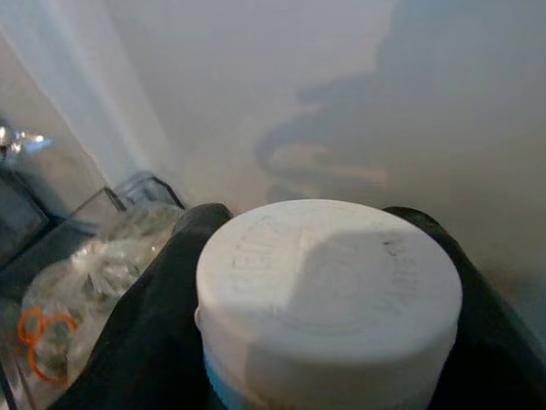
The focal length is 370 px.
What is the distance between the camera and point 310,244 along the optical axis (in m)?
0.062

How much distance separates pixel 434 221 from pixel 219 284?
0.163 feet

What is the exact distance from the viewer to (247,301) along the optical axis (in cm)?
5.4

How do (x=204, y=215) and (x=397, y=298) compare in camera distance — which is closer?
(x=397, y=298)

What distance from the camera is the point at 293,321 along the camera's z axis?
0.052 meters

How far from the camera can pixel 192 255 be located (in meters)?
0.066

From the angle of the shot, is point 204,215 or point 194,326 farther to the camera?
point 204,215

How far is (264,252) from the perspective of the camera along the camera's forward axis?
0.200ft

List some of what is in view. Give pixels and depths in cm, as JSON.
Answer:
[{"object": "white-capped round plastic container", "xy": [328, 292], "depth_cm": 5.6}]

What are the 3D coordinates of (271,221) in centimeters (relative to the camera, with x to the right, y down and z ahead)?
(0.0, 0.3, 6.7)

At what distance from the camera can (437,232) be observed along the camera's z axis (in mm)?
72

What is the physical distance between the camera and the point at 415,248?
2.46 inches

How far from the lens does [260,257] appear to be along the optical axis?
6.0cm

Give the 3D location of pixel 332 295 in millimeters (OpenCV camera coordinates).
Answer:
(9, 14, 55)

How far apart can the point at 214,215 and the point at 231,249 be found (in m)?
0.018

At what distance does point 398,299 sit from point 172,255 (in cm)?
3.9
